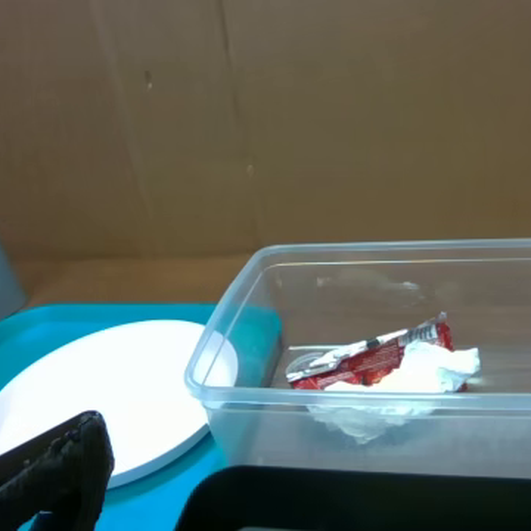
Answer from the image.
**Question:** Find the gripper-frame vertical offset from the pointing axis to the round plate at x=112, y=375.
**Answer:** Down by 18.7 centimetres.

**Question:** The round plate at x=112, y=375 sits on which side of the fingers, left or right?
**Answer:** Left.

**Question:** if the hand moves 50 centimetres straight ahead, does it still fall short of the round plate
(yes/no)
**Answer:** No.

